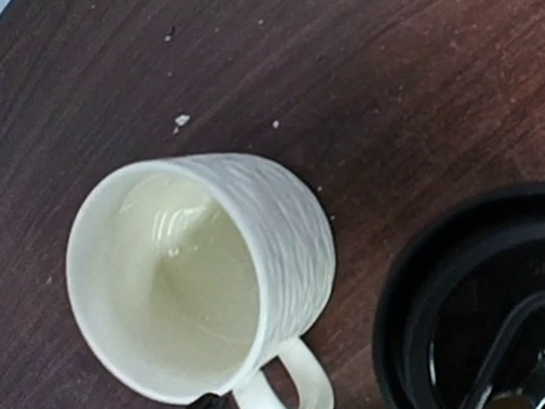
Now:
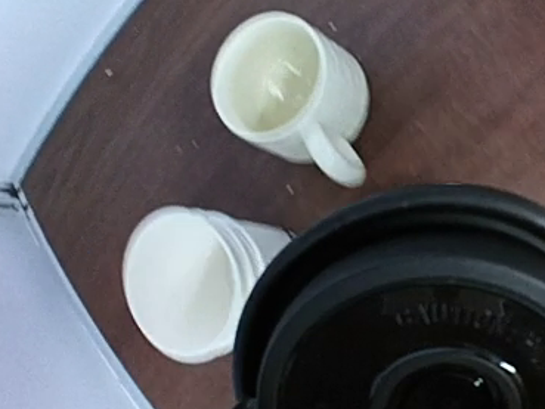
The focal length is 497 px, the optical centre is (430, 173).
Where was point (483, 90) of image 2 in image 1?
hidden
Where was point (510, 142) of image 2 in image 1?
out of view
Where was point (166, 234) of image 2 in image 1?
out of view
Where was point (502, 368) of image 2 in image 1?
moved
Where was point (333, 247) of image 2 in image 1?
on the gripper
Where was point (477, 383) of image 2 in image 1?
on the gripper
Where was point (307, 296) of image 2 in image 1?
on the gripper
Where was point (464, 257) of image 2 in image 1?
on the gripper
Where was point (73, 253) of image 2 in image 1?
out of view
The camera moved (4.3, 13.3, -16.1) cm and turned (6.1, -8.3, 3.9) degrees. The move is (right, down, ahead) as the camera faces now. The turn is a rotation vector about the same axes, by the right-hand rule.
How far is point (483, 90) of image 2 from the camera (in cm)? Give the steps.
Same point in image 1: hidden, so can't triangulate
Depth ≈ 38.6 cm
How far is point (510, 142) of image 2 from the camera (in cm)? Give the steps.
Same point in image 1: out of view, so can't triangulate
Depth ≈ 37.9 cm
